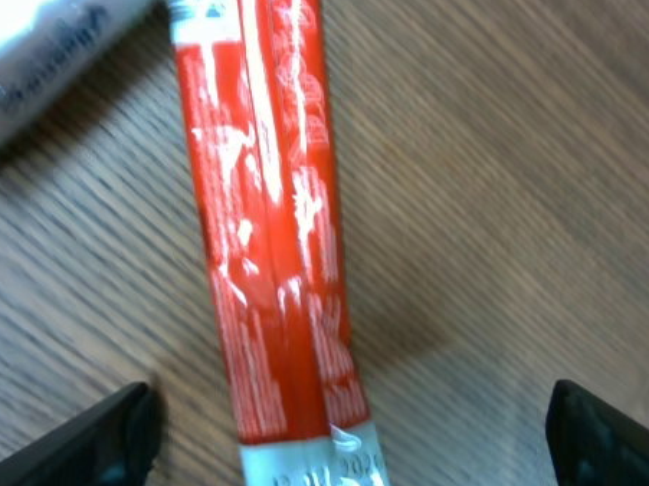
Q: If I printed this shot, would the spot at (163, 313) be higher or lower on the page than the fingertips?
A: higher
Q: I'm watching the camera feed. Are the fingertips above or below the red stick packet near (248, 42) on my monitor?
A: below
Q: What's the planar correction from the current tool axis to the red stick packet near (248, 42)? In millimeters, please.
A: left: 20 mm / up: 67 mm
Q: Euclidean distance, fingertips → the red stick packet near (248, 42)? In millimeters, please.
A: 76 mm
